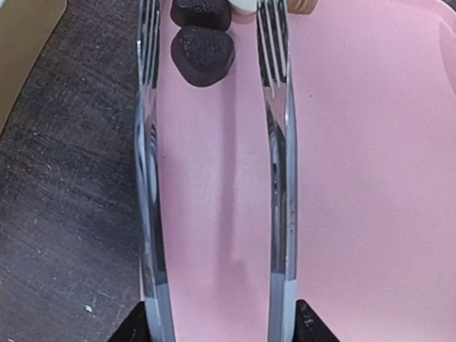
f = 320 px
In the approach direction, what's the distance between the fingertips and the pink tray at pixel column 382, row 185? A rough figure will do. 3 inches
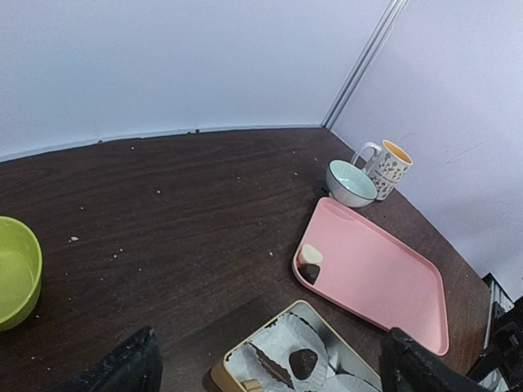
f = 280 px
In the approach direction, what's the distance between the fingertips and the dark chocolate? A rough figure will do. 9 inches
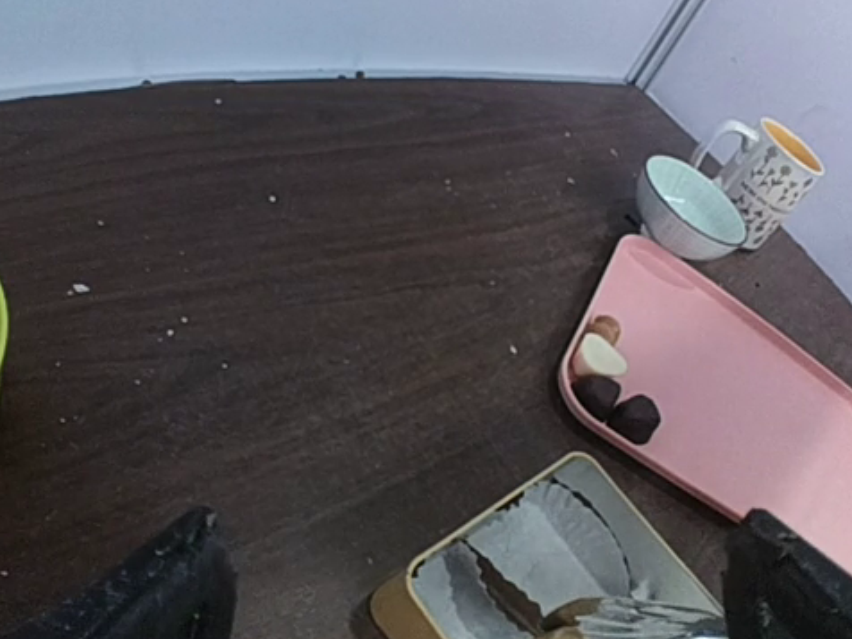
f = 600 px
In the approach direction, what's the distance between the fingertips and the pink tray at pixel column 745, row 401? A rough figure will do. 11 inches
